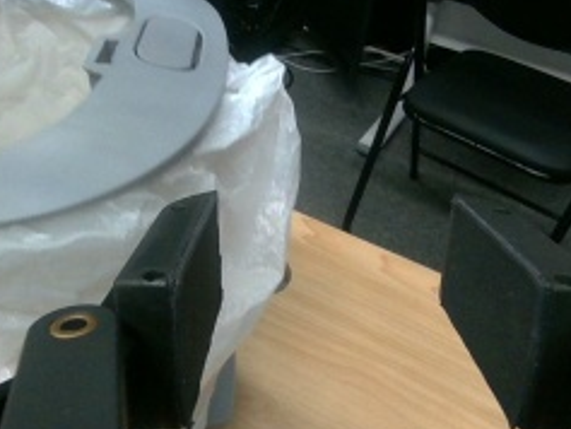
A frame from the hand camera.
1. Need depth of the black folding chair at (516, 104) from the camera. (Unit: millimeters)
1088 mm
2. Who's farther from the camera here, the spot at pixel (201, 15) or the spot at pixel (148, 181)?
the spot at pixel (201, 15)
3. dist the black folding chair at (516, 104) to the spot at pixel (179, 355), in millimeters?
1156 mm
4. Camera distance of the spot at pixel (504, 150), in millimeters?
986 mm
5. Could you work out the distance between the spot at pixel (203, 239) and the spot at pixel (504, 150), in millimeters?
1002 mm
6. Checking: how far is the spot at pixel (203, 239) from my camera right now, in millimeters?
87 mm
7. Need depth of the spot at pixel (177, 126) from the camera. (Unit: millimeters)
155 mm
